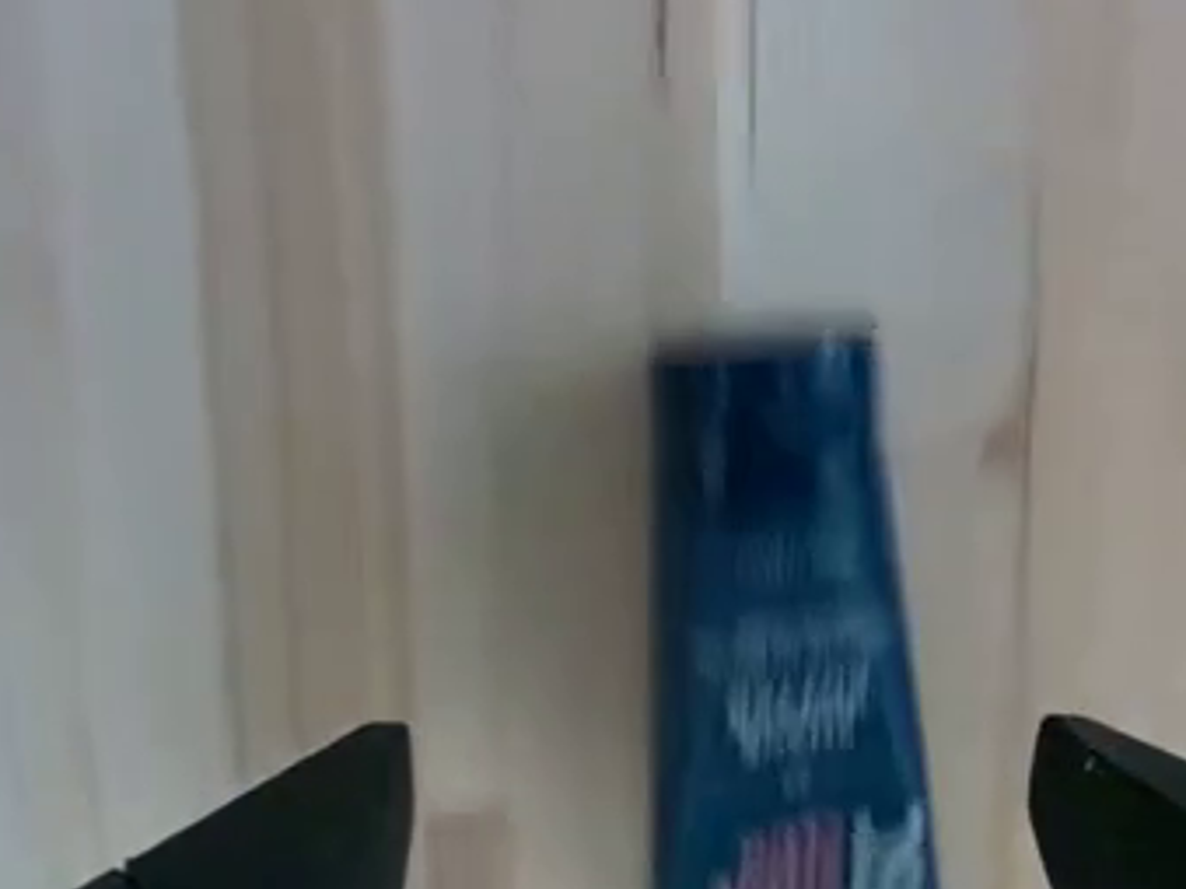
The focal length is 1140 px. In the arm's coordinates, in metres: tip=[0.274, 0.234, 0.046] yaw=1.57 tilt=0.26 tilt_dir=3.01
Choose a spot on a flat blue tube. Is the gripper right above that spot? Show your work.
Flat blue tube: pixel (792, 680)
Where the gripper would land: (716, 716)
Error right in the picture ≈ 0.009 m
Error up in the picture ≈ 0.005 m
Picture right, in the arm's axes = (cos(yaw), sin(yaw)) = (cos(1.57), sin(1.57)) = (0.001, 1.000)
Picture up, in the arm's axes = (-sin(yaw), cos(yaw)) = (-1.000, 0.001)
Move = error right × picture right + error up × picture up = 0.009 × (0.001, 1.000) + 0.005 × (-1.000, 0.001) = (-0.005, 0.009) m
Goal = tip + move = (0.274, 0.234) + (-0.005, 0.009) = (0.269, 0.243) m
Length of the move = √((-0.005)² + 0.009²) = 0.010 m
Lined up (within 0.02 m)? 0.010 < 0.02, so yes
